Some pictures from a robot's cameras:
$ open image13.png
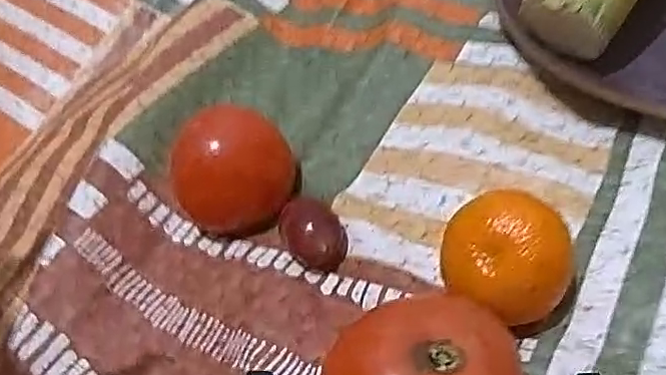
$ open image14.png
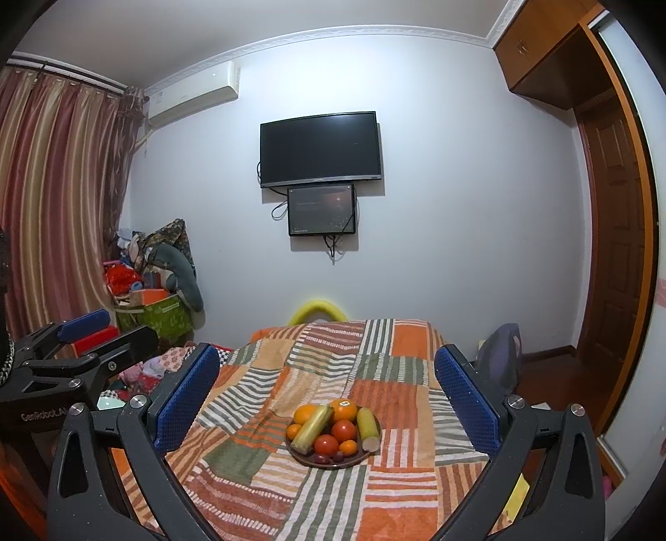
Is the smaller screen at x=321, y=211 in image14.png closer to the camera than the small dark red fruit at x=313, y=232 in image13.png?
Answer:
nope
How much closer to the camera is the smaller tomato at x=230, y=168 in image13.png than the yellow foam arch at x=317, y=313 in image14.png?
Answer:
137.7 centimetres
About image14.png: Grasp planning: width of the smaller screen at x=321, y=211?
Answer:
approximately 39.8 centimetres
